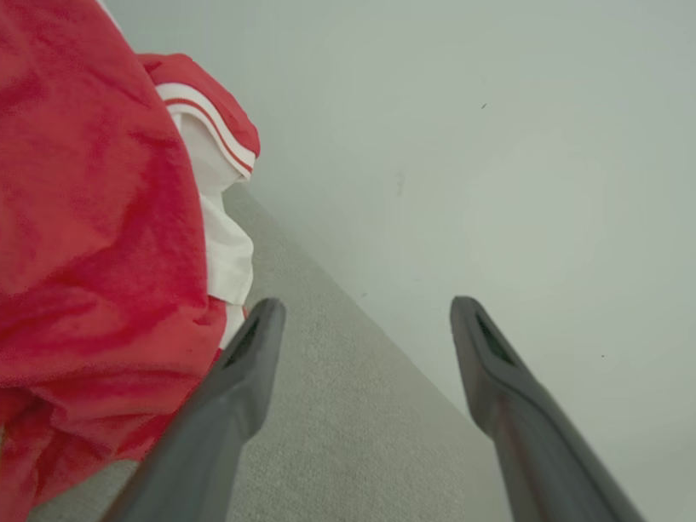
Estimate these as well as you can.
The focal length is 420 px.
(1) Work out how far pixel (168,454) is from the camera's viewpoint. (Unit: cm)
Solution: about 6.4 centimetres
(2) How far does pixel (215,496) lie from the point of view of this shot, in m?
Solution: about 0.066 metres
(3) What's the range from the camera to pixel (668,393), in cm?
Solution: about 89.2 centimetres
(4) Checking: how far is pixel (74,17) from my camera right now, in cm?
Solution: about 12.9 centimetres
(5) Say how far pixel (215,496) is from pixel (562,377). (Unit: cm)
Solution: about 95.3 centimetres
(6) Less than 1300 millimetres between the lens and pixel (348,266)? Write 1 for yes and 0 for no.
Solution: 1
